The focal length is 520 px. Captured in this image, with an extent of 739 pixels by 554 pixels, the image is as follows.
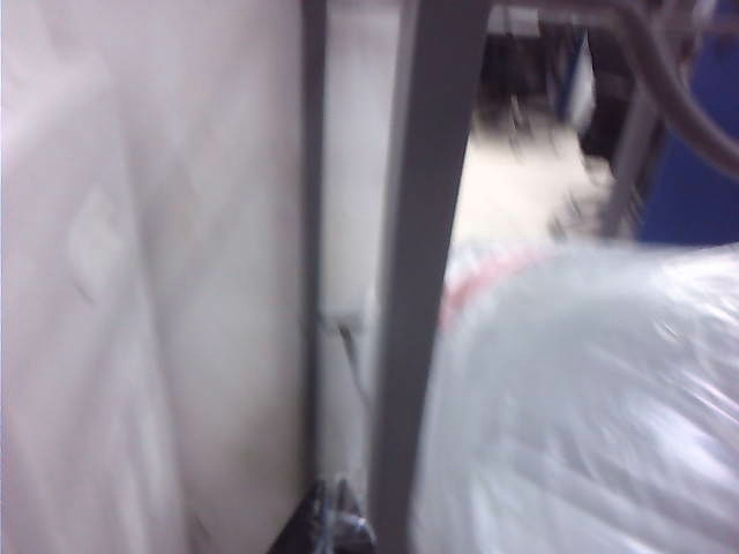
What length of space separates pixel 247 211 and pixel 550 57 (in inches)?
111.63

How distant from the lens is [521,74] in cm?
307.2

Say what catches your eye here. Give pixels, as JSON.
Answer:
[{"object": "plastic-wrapped bottle", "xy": [589, 405]}, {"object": "grey upright post", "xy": [415, 264]}]

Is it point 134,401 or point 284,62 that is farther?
point 284,62

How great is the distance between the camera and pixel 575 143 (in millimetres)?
2876

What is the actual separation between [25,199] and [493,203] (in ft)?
6.987

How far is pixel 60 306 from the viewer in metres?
0.261

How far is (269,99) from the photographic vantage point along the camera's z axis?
460mm

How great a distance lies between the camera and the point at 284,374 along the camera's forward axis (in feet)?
2.036

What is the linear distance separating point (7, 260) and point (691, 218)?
1.561m

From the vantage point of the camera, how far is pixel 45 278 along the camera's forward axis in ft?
0.800

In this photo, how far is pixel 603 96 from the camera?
264.7 centimetres

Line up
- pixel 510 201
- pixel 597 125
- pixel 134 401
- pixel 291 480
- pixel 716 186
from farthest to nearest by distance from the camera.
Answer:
pixel 597 125
pixel 510 201
pixel 716 186
pixel 291 480
pixel 134 401

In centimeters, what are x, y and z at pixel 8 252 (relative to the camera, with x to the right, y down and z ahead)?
(-14.5, -0.9, 20.9)

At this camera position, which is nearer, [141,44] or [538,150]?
[141,44]

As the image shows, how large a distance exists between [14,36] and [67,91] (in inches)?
2.22

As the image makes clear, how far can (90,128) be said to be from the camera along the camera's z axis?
301mm

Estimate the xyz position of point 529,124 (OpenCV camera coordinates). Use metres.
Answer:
(0.895, -0.884, 3.080)
